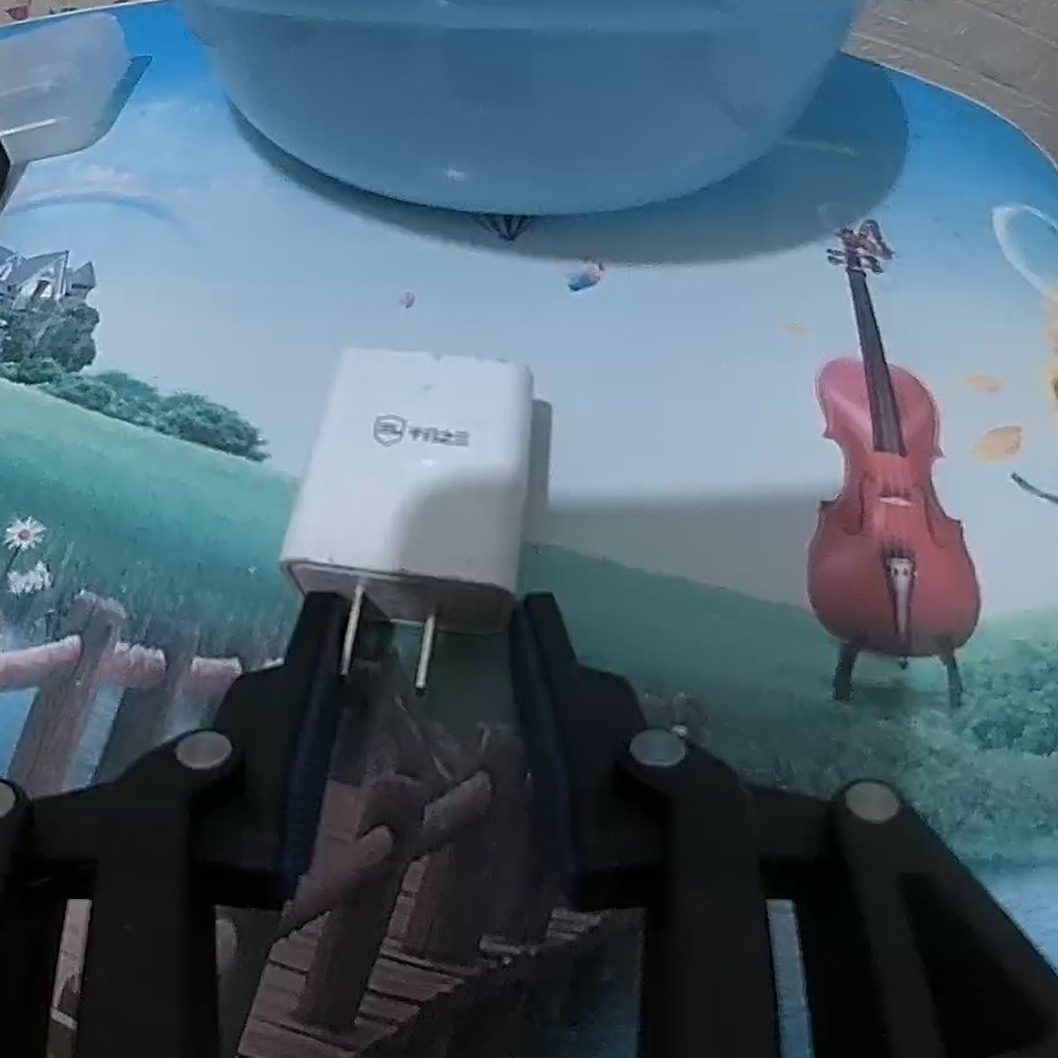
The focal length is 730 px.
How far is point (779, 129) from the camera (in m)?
0.16
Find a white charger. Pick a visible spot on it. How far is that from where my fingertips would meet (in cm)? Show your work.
Where the fingertips would meet: pixel (435, 623), depth ≈ 12.9 cm
White charger: pixel (414, 487), depth ≈ 11.8 cm
Ahead = object depth − fingertip depth = 11.8 − 12.9 = -1.1 cm
Right of the fingertips ≈ -0.4 cm
Down from the fingertips ≈ -2.6 cm
Straight-line distance = √(ahead² + right² + down²) = √((-1.1)² + (-0.4)² + (-2.6)²) = 2.9 cm
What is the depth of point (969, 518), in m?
0.13
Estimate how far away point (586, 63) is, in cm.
12.2
